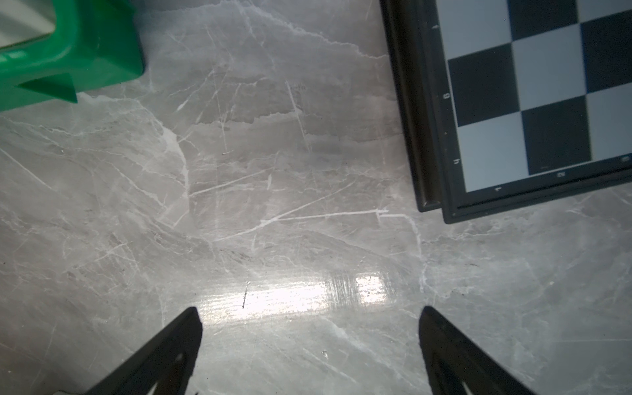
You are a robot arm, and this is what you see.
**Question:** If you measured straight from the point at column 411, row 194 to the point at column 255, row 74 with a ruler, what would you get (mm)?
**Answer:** Roughly 145 millimetres in a straight line.

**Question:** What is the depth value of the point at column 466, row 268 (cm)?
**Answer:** Maybe 17.4 centimetres.

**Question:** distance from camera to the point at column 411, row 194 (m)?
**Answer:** I'd estimate 0.170 metres.

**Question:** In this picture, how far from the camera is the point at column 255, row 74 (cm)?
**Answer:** About 16.6 centimetres from the camera.

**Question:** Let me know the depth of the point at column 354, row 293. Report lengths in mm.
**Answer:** 180 millimetres, roughly.

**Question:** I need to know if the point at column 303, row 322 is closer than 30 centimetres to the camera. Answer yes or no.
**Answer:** yes

